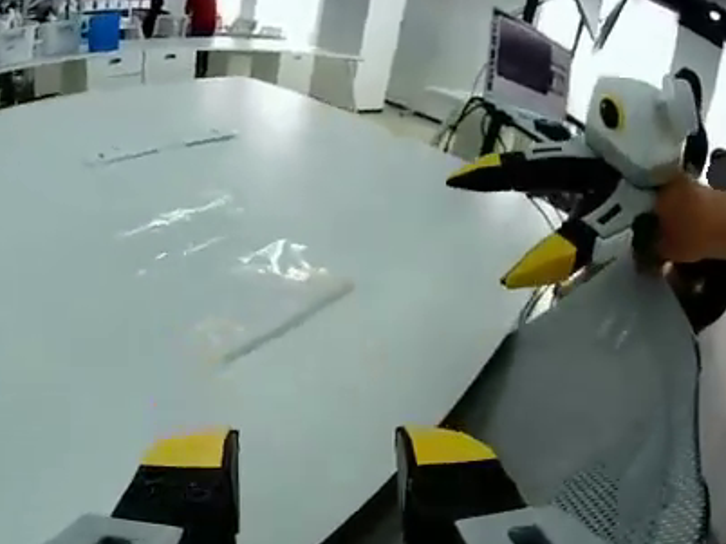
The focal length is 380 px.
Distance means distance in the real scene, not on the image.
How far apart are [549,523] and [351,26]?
454.2 cm

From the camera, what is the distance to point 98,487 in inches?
6.22

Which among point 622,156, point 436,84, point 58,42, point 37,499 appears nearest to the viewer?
point 37,499

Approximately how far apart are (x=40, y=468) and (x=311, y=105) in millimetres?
1033

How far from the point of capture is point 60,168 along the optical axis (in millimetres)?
426

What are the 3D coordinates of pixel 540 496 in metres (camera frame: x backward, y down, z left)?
(-0.171, 0.125, -0.104)

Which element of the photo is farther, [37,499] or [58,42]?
[58,42]

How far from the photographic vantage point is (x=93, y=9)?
4.360 meters

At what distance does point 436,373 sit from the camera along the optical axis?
12.25 inches

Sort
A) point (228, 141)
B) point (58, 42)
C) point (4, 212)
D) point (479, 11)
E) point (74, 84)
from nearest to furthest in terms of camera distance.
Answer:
point (4, 212), point (228, 141), point (58, 42), point (74, 84), point (479, 11)

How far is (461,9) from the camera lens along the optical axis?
3.879m

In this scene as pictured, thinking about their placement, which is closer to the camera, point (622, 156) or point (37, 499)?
point (37, 499)

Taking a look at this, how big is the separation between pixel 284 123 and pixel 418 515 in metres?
0.841

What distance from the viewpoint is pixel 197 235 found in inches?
15.10

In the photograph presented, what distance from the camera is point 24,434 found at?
6.18 inches

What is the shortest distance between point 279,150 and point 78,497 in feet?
1.988

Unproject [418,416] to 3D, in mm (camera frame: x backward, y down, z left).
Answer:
(-271, 108, -43)

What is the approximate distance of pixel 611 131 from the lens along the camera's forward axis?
0.724ft

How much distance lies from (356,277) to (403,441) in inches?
11.62

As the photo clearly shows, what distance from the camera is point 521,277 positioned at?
0.220 meters

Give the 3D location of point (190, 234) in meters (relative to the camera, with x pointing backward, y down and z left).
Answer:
(-0.382, -0.040, 0.186)

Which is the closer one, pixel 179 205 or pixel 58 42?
pixel 179 205

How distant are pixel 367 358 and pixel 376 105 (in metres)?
4.624
